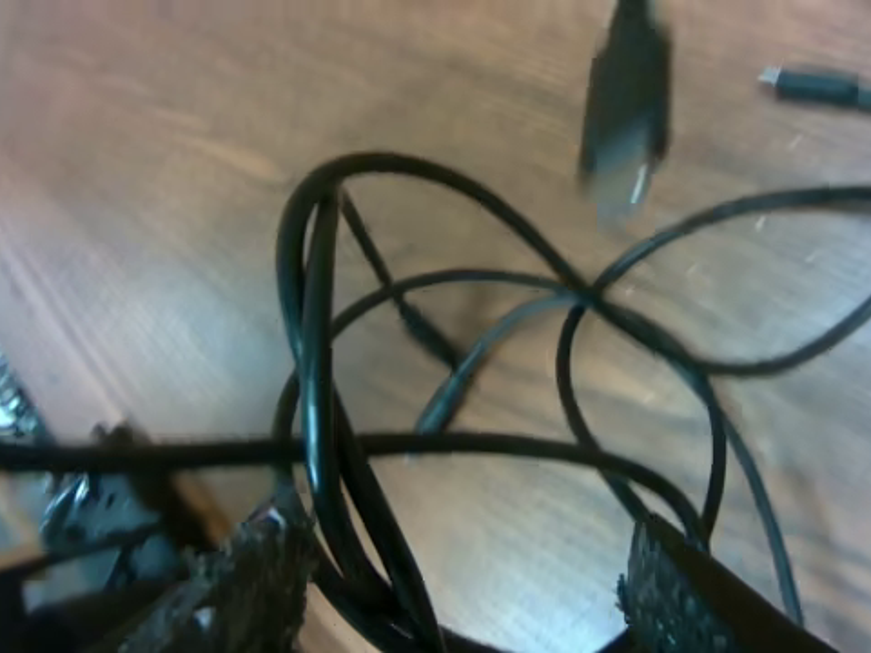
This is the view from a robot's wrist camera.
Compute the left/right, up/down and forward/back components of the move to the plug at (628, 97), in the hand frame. right by 6.1 cm, then up by 5.6 cm, then forward by 18.2 cm
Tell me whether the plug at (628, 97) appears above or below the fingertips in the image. above
